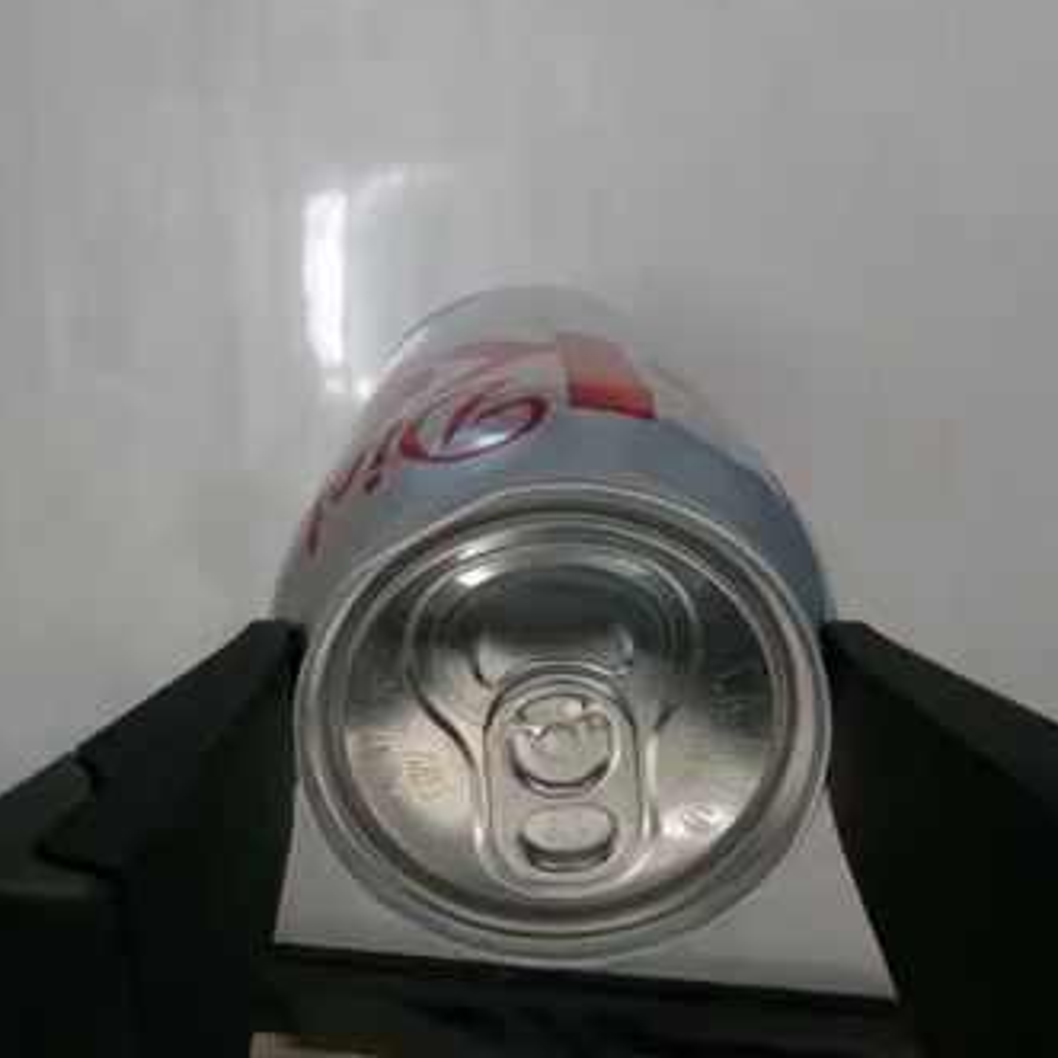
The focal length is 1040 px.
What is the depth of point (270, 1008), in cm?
31.6
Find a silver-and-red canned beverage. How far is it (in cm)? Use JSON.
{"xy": [557, 592], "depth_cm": 10.0}
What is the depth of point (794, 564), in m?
0.101
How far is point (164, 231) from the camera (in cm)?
29.8
